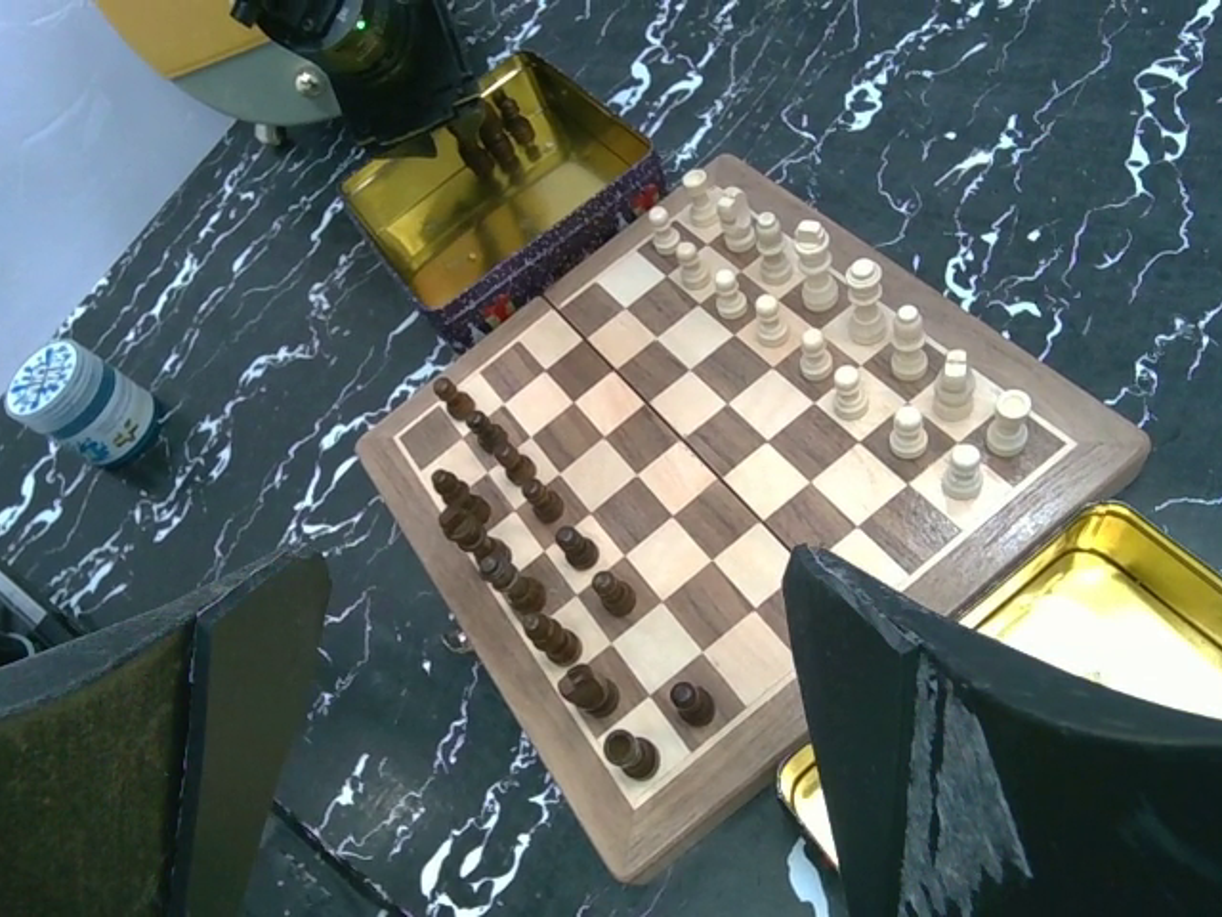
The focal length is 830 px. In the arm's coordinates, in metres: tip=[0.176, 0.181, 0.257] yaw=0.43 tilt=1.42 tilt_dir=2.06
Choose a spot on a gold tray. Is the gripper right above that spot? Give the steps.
Gold tray: at (1112, 606)
Spot straight below the gripper: (768, 778)
Error right in the image ≈ 0.143 m
Error up in the image ≈ 0.058 m
Image right, in the arm's axes = (cos(yaw), sin(yaw)) = (cos(0.43), sin(0.43)) = (0.909, 0.417)
Image up, in the arm's axes = (-sin(yaw), cos(yaw)) = (-0.417, 0.909)
Move = error right × image right + error up × image up = 0.143 × (0.909, 0.417) + 0.058 × (-0.417, 0.909) = (0.106, 0.112) m
Target = tip + move = (0.176, 0.181) + (0.106, 0.112) = (0.282, 0.293) m
Distance to move = √(0.106² + 0.112²) = 0.154 m
Lined up (within 0.02 m)? 0.154 ≥ 0.02, so no
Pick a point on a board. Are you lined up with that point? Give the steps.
Board: at (707, 467)
Spot straight below the gripper: (768, 778)
Error right in the image ≈ -0.013 m
Error up in the image ≈ 0.145 m
Image right, in the arm's axes = (cos(yaw), sin(yaw)) = (cos(0.43), sin(0.43)) = (0.909, 0.417)
Image up, in the arm's axes = (-sin(yaw), cos(yaw)) = (-0.417, 0.909)
Move = error right × image right + error up × image up = -0.013 × (0.909, 0.417) + 0.145 × (-0.417, 0.909) = (-0.072, 0.126) m
Target = tip + move = (0.176, 0.181) + (-0.072, 0.126) = (0.104, 0.307) m
Distance to move = √((-0.072)² + 0.126²) = 0.145 m
Lined up (within 0.02 m)? 0.145 ≥ 0.02, so no
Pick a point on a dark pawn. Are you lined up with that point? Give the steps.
Dark pawn: at (629, 749)
Spot straight below the gripper: (768, 778)
Error right in the image ≈ -0.047 m
Error up in the image ≈ 0.008 m
Image right, in the arm's axes = (cos(yaw), sin(yaw)) = (cos(0.43), sin(0.43)) = (0.909, 0.417)
Image up, in the arm's axes = (-sin(yaw), cos(yaw)) = (-0.417, 0.909)
Move = error right × image right + error up × image up = -0.047 × (0.909, 0.417) + 0.008 × (-0.417, 0.909) = (-0.046, -0.012) m
Target = tip + move = (0.176, 0.181) + (-0.046, -0.012) = (0.130, 0.169) m
Distance to move = √((-0.046)² + (-0.012)²) = 0.048 m
Lined up (within 0.02 m)? 0.048 ≥ 0.02, so no
